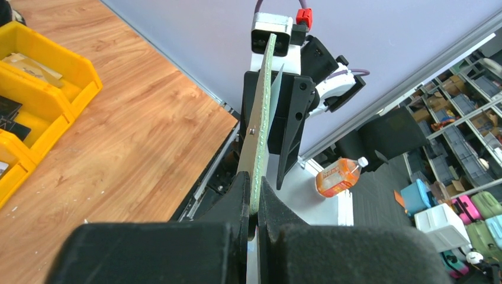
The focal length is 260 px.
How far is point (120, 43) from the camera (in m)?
0.743
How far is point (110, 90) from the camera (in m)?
0.631
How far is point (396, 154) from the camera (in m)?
2.297
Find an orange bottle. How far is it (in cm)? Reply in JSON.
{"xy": [337, 178], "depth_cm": 89.3}
